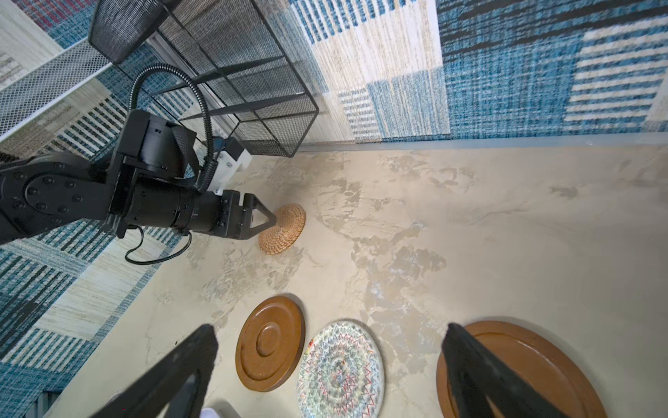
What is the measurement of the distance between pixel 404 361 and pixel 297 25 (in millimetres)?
491

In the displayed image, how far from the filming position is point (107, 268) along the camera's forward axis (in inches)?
23.13

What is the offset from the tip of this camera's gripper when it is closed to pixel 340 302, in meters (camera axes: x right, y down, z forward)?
(0.013, 0.069, 0.223)

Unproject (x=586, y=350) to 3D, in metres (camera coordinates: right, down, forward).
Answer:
(0.214, 0.111, 0.195)

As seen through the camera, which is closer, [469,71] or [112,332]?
[469,71]

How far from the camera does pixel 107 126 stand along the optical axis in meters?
0.560

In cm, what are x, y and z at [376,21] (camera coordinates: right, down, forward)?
(6.8, -25.2, 34.2)

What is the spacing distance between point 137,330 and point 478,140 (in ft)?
2.436

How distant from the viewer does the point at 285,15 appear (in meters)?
0.404

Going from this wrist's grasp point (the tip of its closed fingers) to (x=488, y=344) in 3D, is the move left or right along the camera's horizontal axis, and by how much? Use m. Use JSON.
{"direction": "right", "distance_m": 0.147}

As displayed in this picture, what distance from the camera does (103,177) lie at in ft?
0.841

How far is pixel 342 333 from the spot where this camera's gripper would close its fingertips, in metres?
0.213

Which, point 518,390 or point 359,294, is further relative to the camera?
point 359,294

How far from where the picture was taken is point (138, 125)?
0.258 meters

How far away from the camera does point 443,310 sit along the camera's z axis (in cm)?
25.6

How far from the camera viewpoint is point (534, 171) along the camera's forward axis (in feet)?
0.974

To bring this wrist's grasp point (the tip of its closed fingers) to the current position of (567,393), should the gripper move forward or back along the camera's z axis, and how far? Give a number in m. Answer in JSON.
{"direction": "forward", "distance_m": 0.086}

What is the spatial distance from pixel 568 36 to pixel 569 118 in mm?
101

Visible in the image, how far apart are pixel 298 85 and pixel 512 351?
1.607 feet

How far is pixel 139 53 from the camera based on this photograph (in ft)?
1.920

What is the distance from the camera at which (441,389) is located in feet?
0.693

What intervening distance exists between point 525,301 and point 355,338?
0.178 m

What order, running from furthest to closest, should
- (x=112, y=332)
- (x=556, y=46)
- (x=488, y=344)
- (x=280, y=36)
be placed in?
(x=112, y=332), (x=280, y=36), (x=556, y=46), (x=488, y=344)

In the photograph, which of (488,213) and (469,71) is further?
(469,71)

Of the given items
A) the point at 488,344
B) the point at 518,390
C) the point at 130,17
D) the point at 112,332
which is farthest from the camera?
the point at 112,332

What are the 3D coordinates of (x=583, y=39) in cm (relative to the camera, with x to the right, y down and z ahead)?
(27.5, -16.9, 25.4)

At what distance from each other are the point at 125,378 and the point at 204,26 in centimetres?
66.1
